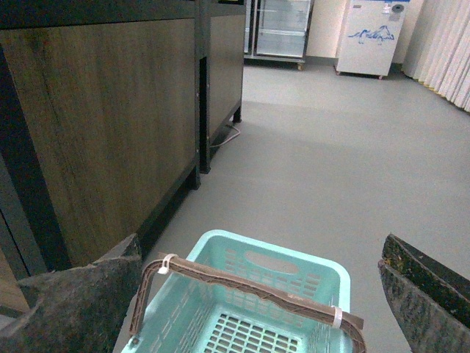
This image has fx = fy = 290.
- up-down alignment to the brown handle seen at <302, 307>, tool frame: Down by 8.6 inches.
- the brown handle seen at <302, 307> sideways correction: Right by 2.7 inches.
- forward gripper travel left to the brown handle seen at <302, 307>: 5.4 inches.
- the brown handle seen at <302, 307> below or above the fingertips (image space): Below.
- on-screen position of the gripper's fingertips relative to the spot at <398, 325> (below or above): Above.
